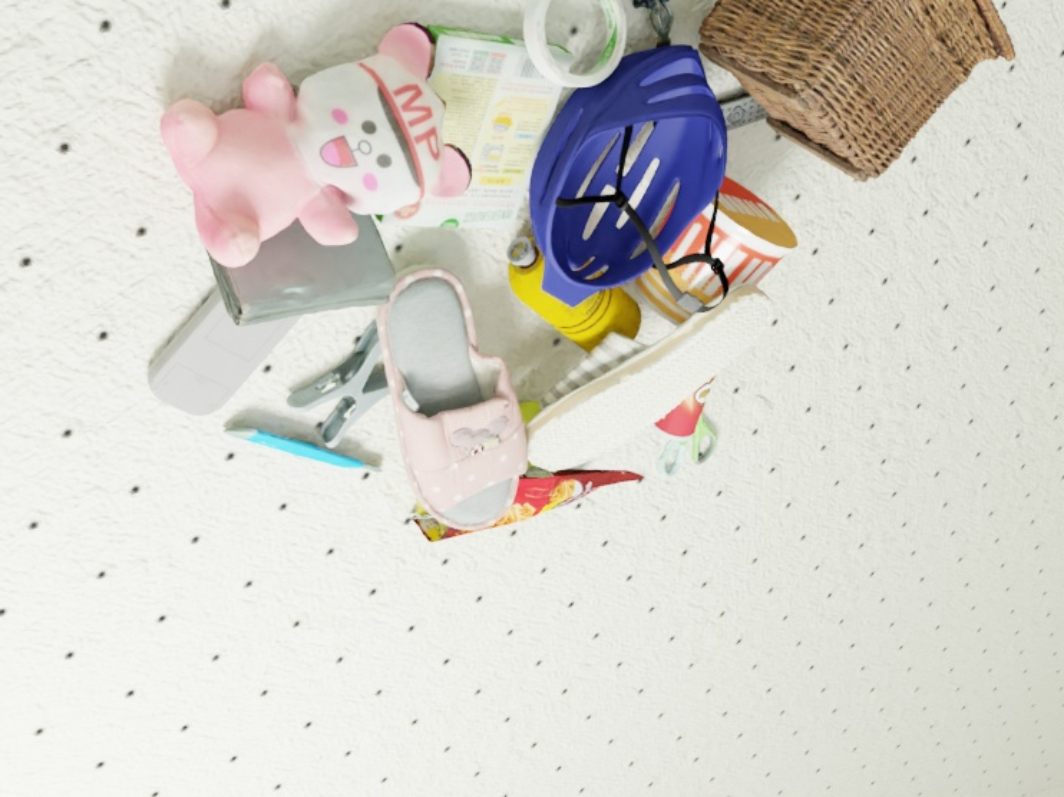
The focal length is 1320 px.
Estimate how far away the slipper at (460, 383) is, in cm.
116.1
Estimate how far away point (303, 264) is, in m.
0.98
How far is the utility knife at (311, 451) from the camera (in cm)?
118.4
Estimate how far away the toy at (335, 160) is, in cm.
96.9
